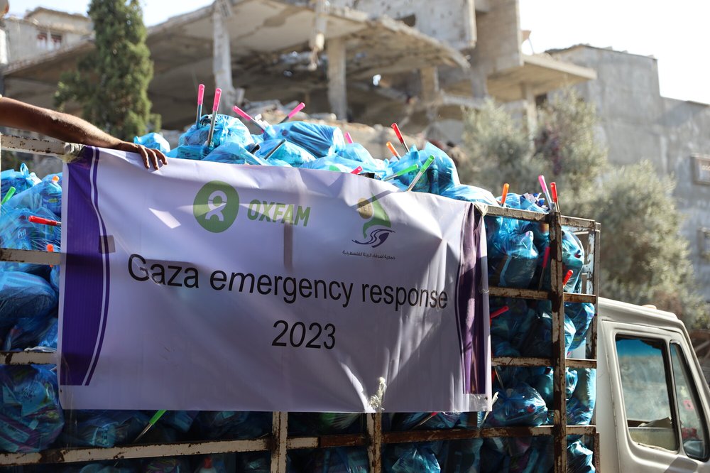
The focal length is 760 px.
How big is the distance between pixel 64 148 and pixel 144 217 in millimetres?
333

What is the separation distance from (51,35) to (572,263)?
23.3 m

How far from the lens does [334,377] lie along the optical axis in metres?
2.83

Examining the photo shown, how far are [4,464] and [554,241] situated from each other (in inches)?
99.7

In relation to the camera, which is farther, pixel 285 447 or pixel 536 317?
pixel 536 317

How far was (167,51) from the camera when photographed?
695 inches

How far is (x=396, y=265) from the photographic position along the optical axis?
3.08 metres

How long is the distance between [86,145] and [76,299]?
20.2 inches

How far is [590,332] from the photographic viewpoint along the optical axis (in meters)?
3.83

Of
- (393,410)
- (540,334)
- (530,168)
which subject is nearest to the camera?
(393,410)

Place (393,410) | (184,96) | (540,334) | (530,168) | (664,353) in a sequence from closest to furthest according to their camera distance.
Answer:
(393,410)
(540,334)
(664,353)
(530,168)
(184,96)

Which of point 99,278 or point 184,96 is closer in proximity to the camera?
point 99,278

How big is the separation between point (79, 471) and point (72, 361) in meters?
0.35

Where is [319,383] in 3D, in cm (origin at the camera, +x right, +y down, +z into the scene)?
(-13, 54, 280)

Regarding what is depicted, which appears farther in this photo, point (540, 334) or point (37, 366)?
point (540, 334)

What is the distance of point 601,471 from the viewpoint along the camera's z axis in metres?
3.99

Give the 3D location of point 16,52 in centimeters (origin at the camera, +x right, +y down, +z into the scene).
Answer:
(-983, -533, 2211)

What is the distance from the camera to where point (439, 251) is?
10.6 ft

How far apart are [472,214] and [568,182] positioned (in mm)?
16050

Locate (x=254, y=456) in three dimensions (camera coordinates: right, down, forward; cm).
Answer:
(-35, 78, 269)

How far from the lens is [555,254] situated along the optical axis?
363cm

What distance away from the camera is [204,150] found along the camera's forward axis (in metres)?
3.09

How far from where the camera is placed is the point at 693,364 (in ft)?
14.7
